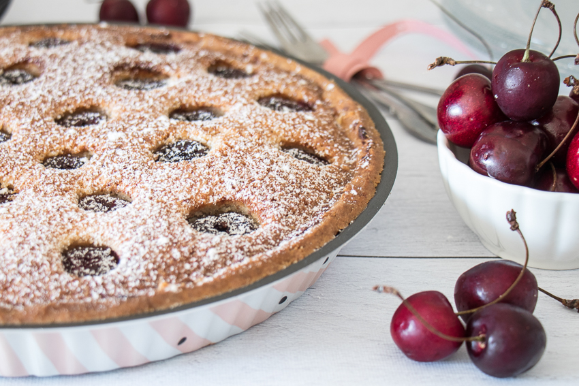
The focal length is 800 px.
Say which is more distant from the camera: the baked cherry in tart at (224, 224) or the pink ribbon.
=> the pink ribbon
what is distance of the dark red cherry at (495, 286) to the camera
Give it in cm.
=> around 23.1 centimeters
The dark red cherry at (495, 286) — real length, in cm?
=> around 2.4 centimeters
From end to end, how long is the baked cherry in tart at (224, 224), in cm?
=> around 2.2 centimeters
